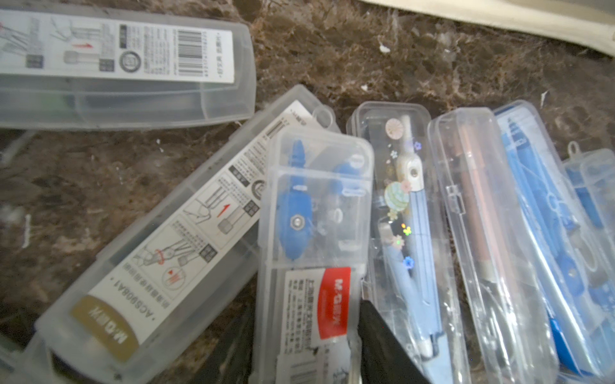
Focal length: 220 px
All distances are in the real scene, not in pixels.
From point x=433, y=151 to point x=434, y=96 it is 2.0 inches.
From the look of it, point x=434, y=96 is 5.5 inches from the camera.
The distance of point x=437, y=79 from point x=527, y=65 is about 3.5 inches.
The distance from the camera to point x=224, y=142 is 4.2 inches.
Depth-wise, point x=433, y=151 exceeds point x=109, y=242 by 0.9 inches.
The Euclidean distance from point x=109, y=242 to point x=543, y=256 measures 8.8 inches.
